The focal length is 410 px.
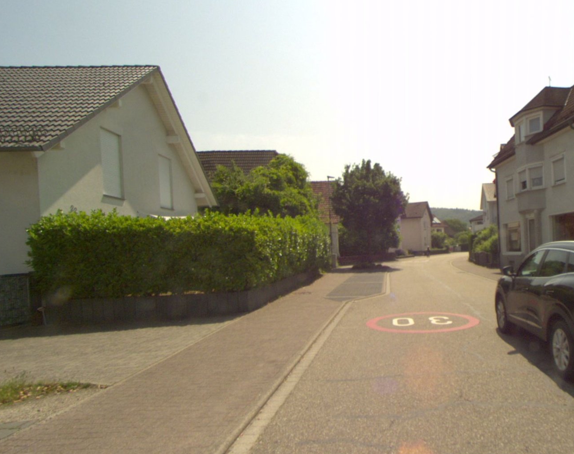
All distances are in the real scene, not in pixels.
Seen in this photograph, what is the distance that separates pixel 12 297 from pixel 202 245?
4295 millimetres

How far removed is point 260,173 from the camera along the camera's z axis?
87.3 ft

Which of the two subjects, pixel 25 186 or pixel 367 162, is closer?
pixel 25 186

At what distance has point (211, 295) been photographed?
42.5ft

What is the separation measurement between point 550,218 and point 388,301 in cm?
1081

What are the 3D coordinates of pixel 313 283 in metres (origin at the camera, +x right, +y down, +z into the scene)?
(1.46, 2.74, 19.97)

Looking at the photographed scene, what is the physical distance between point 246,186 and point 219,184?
193 centimetres

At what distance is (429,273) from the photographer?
22289 millimetres

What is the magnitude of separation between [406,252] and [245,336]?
50310mm

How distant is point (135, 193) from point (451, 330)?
41.5 feet

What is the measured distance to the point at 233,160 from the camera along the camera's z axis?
32.2 metres

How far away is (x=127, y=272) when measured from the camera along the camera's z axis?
11404mm

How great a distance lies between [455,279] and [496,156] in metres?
10.3

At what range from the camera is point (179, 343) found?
8.42m

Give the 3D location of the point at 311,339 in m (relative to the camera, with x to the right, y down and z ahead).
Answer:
(0.53, 2.14, 7.78)

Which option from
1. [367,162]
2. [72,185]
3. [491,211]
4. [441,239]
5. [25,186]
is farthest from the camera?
[441,239]

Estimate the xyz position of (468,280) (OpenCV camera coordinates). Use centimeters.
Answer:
(851, 247, 1743)

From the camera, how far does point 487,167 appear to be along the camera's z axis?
2394 centimetres

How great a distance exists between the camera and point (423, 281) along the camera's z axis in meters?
18.0

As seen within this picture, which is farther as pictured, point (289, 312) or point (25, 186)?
point (25, 186)

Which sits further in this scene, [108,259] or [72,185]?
[72,185]

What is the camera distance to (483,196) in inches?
2203

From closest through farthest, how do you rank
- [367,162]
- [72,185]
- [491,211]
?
[72,185], [367,162], [491,211]
